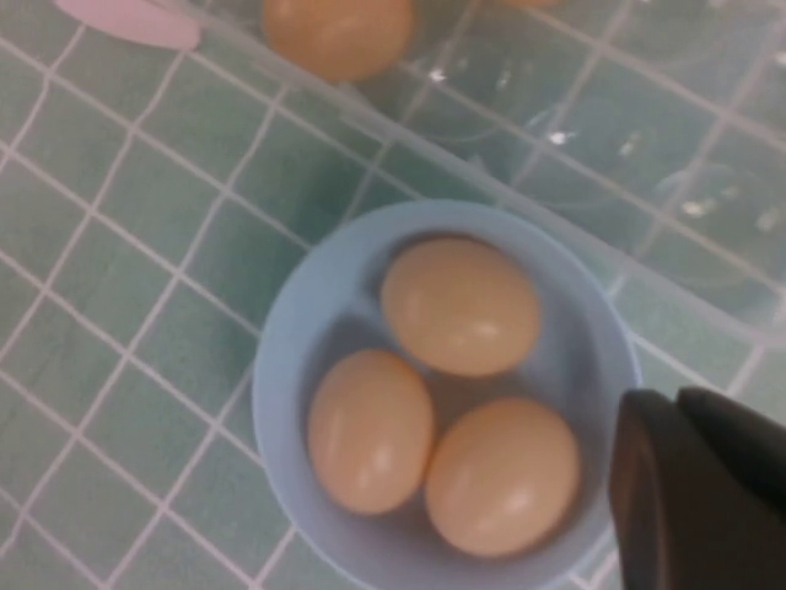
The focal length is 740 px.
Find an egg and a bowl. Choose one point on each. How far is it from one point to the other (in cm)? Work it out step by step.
Egg: at (504, 479), depth ≈ 22.1 cm
Bowl: at (326, 316), depth ≈ 26.6 cm
Offset across the image ≈ 7.4 cm
Depth offset = 26.6 - 22.1 = 4.5 cm
Straight-line distance = sqrt(offset across the image^2 + depth offset^2) = sqrt(7.4^2 + 4.5^2) = 8.7 cm
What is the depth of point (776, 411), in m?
0.241
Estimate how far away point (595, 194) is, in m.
0.259
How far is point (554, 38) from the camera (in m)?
0.266
